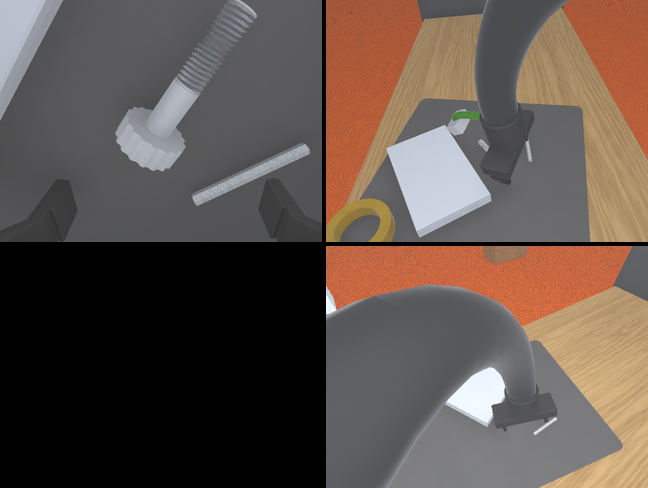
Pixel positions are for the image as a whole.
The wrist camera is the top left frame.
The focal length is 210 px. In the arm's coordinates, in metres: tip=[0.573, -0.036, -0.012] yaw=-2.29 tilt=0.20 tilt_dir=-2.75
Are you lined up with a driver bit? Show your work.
Driver bit: at (250, 173)
Going straight down, the gripper lands at: (164, 171)
Offset right in the picture ≈ 0.053 m
Offset up in the picture ≈ -0.006 m
Picture right, in the arm's axes = (cos(yaw), sin(yaw)) = (cos(-2.29), sin(-2.29)) = (-0.659, -0.752)
Picture up, in the arm's axes = (-sin(yaw), cos(yaw)) = (0.752, -0.659)
Move = offset right * picture right + offset up * picture up = 0.053 * (-0.659, -0.752) + (-0.006) * (0.752, -0.659) = (-0.039, -0.036) m
Goal = tip + move = (0.573, -0.036) + (-0.039, -0.036) = (0.534, -0.072) m
Length of the move = sqrt((-0.039)^2 + (-0.036)^2) = 0.053 m
Lined up (within 0.02 m)? 0.053 >= 0.02, so no
